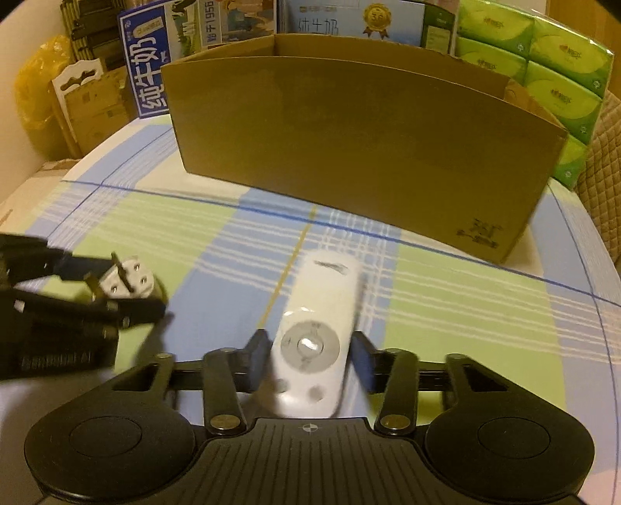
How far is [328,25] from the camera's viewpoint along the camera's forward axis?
1.111 ft

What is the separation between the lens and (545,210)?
262mm

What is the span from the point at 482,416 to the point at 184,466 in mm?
65

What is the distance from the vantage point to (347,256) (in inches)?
7.92

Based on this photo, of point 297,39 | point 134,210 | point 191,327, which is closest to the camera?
point 191,327

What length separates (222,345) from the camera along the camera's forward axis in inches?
6.49

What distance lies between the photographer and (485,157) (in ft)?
0.499

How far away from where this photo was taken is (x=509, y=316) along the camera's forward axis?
6.87 inches

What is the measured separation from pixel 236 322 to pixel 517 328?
0.646ft

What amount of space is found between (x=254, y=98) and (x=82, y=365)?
204 millimetres

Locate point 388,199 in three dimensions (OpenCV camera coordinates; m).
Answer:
(0.060, -0.053, 0.214)

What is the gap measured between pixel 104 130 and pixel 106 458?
127.5 centimetres

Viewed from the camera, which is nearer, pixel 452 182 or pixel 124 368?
pixel 124 368

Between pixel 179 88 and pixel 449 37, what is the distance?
0.404 meters

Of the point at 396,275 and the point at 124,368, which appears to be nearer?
the point at 124,368

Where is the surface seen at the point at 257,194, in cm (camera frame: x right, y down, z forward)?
(-4.9, -6.8, 26.1)

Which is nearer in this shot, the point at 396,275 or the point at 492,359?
the point at 492,359

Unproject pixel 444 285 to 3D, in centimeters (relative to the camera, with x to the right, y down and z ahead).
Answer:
(9.7, 1.2, 19.5)

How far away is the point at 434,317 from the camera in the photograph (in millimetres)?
178

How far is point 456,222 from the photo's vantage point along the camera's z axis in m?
0.200

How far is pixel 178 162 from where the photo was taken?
0.308 m

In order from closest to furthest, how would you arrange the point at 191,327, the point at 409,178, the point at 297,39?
the point at 191,327 < the point at 409,178 < the point at 297,39

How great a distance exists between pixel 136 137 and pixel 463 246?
18.84 inches
